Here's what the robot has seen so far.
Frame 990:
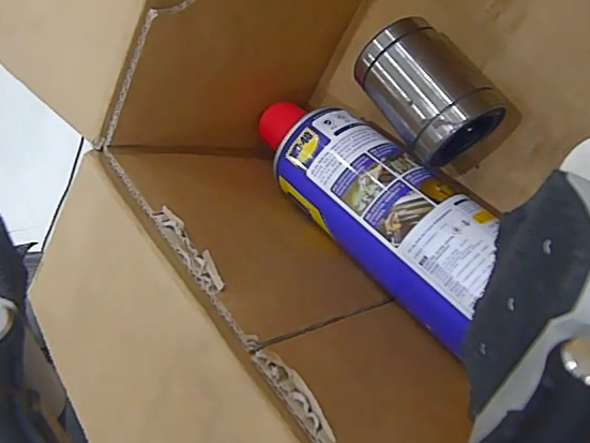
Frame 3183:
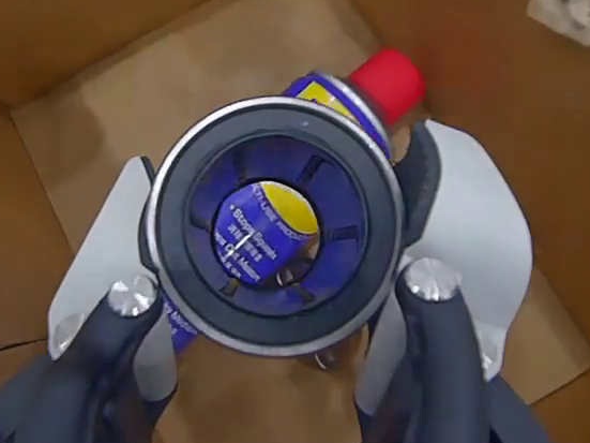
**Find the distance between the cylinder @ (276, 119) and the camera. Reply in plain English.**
The distance between the camera and the cylinder @ (276, 119) comes out to 9.7 centimetres.

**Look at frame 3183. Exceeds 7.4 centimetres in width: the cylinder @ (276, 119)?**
Nope.

